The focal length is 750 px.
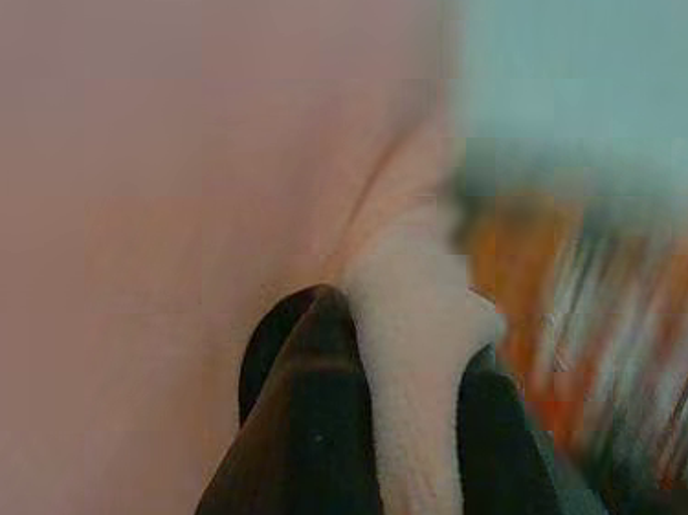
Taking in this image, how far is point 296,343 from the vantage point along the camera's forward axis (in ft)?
0.25

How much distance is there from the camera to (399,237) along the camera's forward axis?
3.86 inches

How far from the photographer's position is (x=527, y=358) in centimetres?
18.9

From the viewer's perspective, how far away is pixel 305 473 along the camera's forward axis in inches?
2.27

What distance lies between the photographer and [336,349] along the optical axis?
7.3 centimetres

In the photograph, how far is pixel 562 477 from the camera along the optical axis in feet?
0.21

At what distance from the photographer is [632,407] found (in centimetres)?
19.9

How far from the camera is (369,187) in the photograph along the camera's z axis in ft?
0.38
